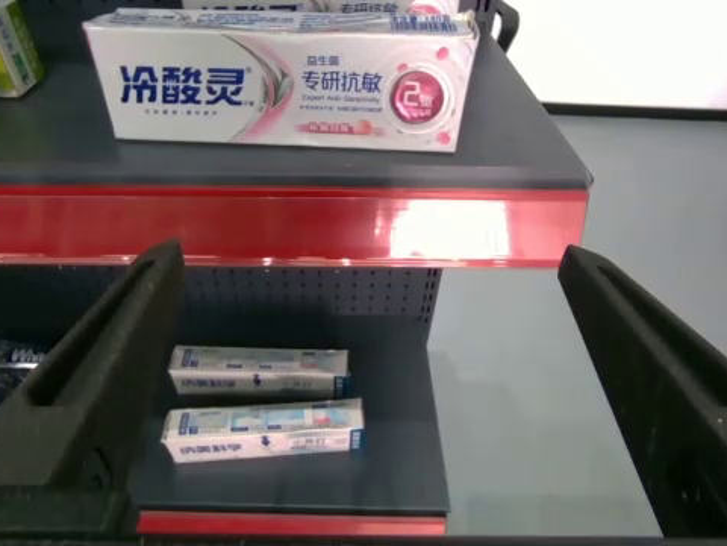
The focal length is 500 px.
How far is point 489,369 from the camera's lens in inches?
63.39

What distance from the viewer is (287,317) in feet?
2.45

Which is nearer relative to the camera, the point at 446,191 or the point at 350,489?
the point at 446,191

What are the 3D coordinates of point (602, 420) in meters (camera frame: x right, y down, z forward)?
(0.782, 0.488, 1.665)

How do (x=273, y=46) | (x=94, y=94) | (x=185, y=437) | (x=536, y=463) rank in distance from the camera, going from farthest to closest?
(x=536, y=463) > (x=185, y=437) > (x=94, y=94) > (x=273, y=46)

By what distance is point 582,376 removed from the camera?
1.77 meters

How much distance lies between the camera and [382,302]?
0.76 meters

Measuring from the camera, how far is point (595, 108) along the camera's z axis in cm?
270.8

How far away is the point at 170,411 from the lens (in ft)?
1.97

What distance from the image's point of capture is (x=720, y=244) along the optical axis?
2.09m

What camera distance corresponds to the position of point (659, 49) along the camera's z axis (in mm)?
2590

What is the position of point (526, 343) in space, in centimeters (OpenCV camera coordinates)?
(56.0, 24.5, 174.5)

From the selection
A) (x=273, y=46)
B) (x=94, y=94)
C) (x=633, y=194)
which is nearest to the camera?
(x=273, y=46)

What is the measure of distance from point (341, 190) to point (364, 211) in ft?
0.06

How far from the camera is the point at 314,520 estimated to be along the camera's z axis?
554 mm

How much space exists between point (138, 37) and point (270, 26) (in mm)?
65

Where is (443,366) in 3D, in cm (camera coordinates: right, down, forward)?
(23.7, 28.3, 151.4)

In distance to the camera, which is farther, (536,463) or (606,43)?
(606,43)

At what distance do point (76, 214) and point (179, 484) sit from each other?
1.408ft

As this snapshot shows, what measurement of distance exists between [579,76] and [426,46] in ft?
8.93

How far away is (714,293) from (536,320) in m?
0.74

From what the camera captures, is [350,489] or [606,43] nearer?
[350,489]

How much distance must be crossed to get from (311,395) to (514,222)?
461 millimetres
